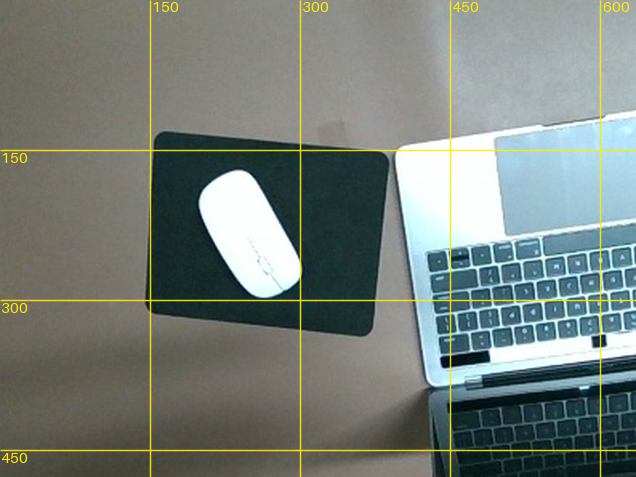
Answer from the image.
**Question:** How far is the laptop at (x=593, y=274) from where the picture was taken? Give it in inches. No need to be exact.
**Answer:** 20

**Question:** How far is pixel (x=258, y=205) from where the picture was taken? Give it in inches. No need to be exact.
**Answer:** 21

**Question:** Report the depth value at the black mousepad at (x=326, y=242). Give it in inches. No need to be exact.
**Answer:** 21

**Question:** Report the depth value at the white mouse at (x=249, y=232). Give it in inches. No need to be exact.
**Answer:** 21

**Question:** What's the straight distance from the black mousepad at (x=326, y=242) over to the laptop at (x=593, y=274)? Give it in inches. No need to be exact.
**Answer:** 9

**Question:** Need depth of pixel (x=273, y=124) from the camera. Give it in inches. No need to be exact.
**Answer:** 22

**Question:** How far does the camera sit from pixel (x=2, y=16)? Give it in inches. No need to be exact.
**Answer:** 23

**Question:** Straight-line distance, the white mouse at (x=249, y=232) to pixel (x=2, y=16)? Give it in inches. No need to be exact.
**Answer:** 11

